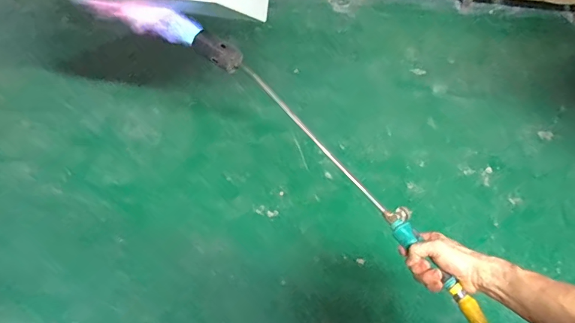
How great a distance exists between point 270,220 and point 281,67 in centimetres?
71.3

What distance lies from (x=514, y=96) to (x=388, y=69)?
47.6 cm

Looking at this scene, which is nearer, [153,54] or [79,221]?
[79,221]

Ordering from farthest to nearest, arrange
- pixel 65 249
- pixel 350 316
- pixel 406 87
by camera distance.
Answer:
pixel 406 87, pixel 65 249, pixel 350 316

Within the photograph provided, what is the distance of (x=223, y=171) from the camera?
143.0 centimetres

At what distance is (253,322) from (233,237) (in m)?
0.251

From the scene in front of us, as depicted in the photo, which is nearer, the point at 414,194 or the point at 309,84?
the point at 414,194

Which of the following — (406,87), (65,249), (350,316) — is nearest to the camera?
(350,316)

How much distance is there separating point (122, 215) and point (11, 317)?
0.394 m

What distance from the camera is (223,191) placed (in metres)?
1.382

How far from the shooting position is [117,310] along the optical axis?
45.54 inches

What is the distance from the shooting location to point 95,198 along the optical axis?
1356mm

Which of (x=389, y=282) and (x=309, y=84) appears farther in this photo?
(x=309, y=84)

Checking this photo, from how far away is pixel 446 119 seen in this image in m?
1.508

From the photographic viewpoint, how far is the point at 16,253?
1.296 meters

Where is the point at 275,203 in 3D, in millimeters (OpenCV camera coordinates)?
(-36, 132, 1342)

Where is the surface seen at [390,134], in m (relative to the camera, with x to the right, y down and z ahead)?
(0.355, -0.094, 1.484)

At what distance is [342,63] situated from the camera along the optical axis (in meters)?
1.726

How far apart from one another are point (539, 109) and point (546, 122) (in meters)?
0.067

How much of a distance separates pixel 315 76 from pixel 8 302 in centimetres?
128.4

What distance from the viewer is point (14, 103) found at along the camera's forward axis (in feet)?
5.228

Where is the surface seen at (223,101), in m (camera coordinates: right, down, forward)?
(-0.246, -0.230, 1.640)

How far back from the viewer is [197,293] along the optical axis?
1.185m
